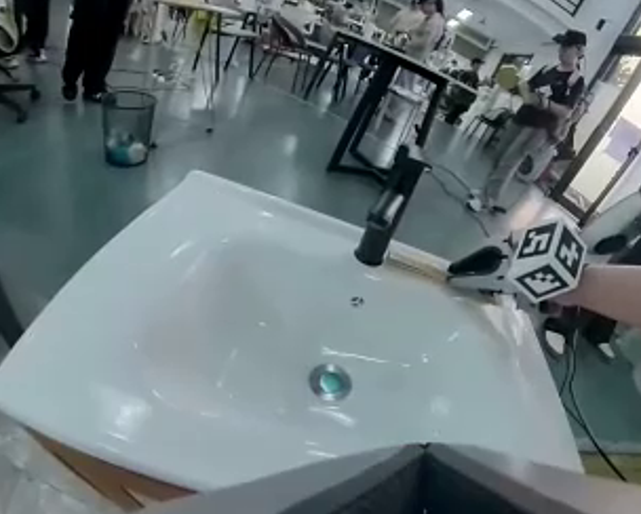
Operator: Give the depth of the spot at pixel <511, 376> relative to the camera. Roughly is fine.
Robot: 34 centimeters
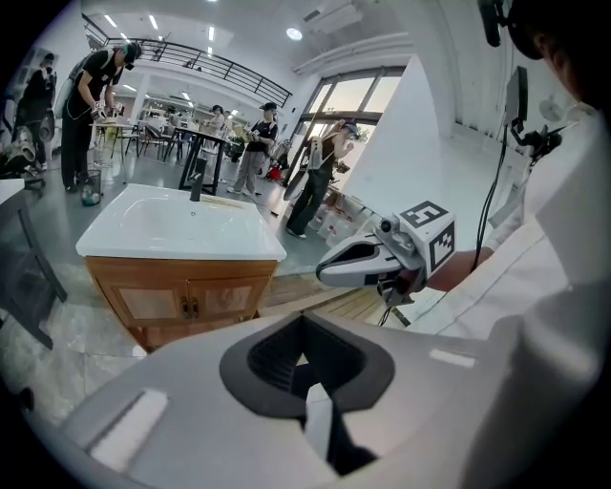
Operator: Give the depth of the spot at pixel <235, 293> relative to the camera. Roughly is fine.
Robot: 48 centimeters
